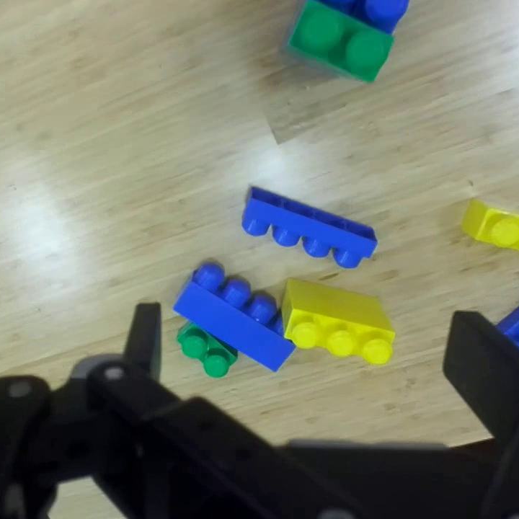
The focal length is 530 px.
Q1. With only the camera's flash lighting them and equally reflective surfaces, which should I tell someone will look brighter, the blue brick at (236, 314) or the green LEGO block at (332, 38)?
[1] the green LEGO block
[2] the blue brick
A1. 1

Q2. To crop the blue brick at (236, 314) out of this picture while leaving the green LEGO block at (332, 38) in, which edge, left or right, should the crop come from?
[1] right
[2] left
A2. 2

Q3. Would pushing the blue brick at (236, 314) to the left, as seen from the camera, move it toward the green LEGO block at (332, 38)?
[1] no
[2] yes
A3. 1

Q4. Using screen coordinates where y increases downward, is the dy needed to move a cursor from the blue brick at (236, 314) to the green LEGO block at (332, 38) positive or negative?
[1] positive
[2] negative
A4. 2

